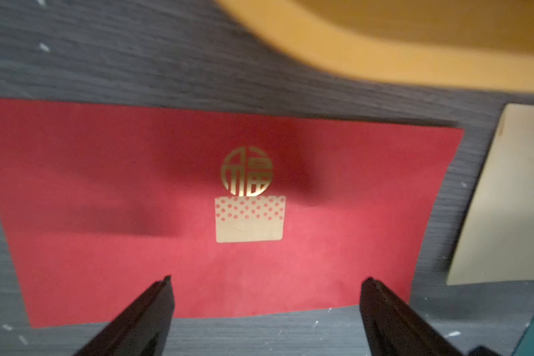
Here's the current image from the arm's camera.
From the camera, which is not to the left of the other, the gold seal or the red envelope? the gold seal
When pixel columns are numbered from the right, which object has the smaller column index, the red envelope or the gold seal? the gold seal
